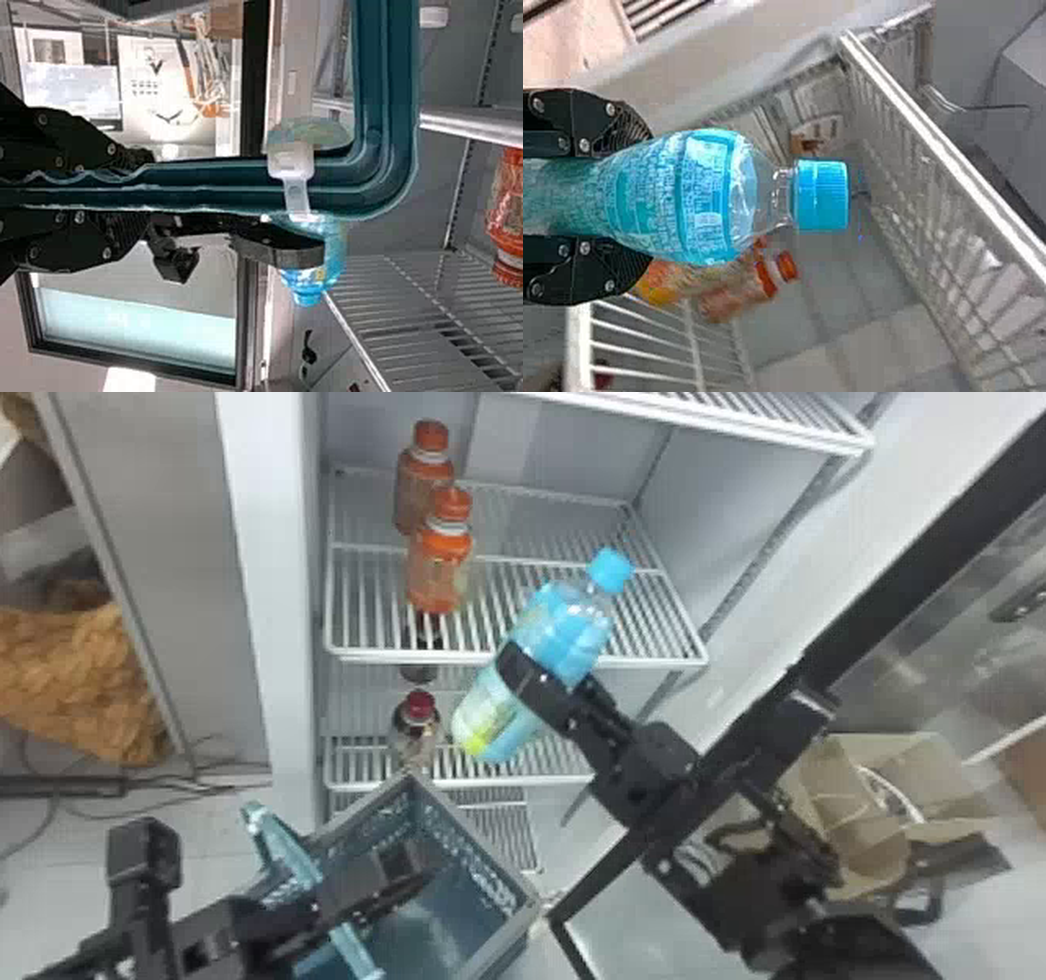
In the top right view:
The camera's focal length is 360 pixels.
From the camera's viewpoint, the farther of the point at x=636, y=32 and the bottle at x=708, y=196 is the point at x=636, y=32.
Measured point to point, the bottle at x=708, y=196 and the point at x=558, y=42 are 197.5 cm apart.
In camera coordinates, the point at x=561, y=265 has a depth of 12.9 cm.
